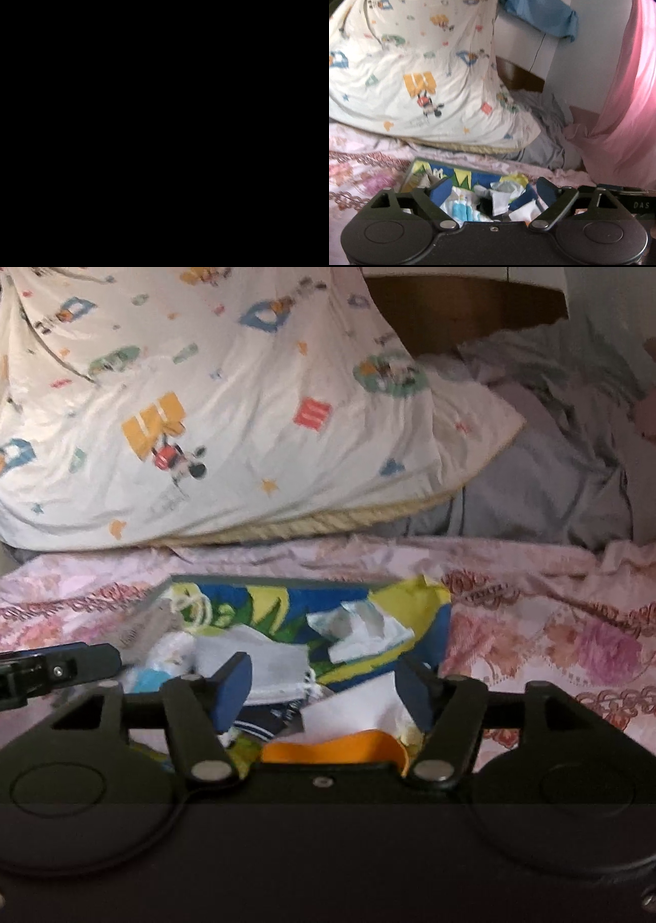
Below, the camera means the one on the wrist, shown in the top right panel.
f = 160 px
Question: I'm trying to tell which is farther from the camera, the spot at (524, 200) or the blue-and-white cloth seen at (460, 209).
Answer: the spot at (524, 200)

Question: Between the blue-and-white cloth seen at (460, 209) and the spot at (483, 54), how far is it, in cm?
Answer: 70.3 centimetres

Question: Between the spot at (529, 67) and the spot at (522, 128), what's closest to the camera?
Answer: the spot at (522, 128)

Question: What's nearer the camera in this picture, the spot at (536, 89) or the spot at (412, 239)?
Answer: the spot at (412, 239)

